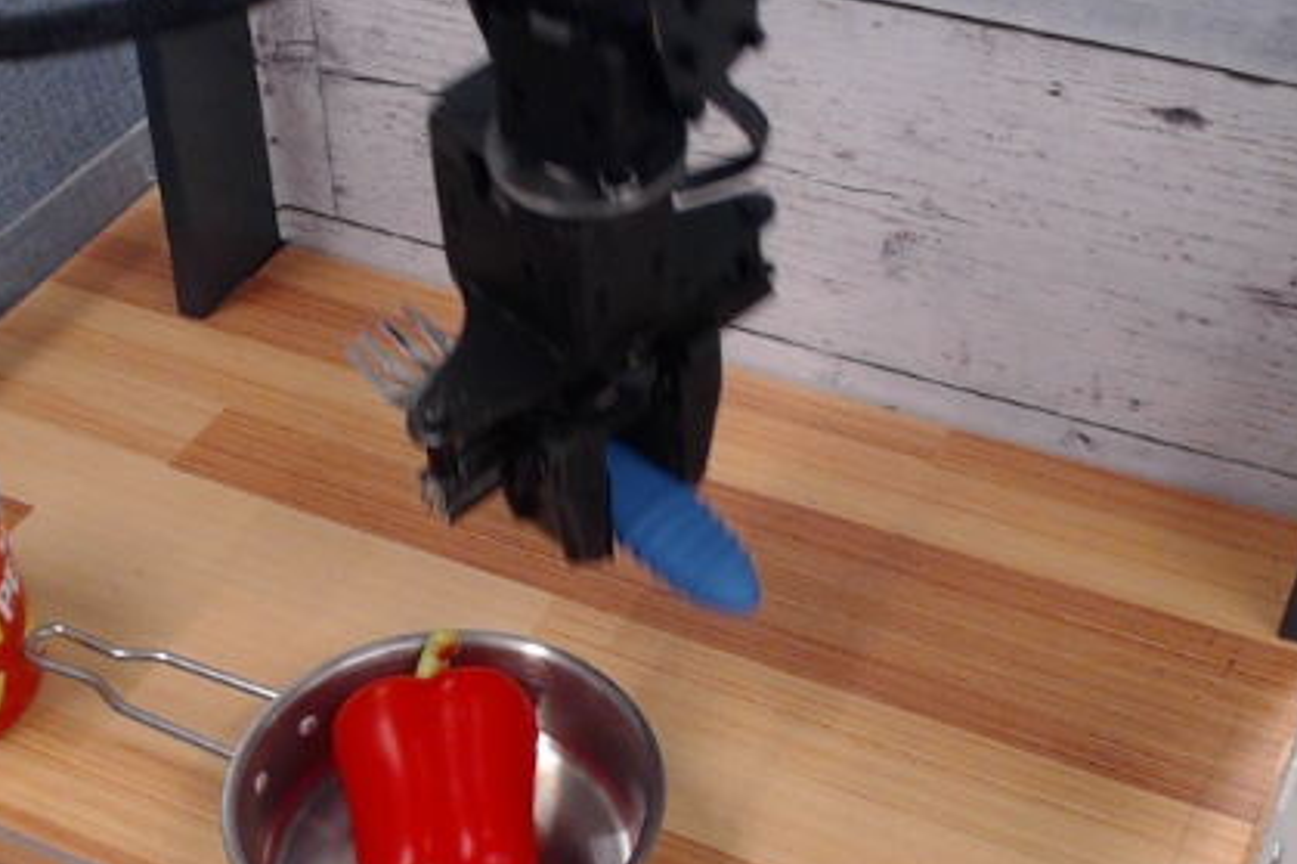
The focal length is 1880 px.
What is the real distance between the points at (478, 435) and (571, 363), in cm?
2.8
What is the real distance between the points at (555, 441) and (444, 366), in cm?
2.9
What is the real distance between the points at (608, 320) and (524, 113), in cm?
5.1
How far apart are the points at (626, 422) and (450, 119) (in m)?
0.102
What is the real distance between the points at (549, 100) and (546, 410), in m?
0.075
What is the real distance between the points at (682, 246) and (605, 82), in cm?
7.8
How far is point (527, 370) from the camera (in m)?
0.398
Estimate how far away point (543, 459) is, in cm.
40.9
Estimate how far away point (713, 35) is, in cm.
35.1
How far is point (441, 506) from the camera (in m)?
0.409
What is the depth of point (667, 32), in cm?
33.2
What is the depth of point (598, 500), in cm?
43.0
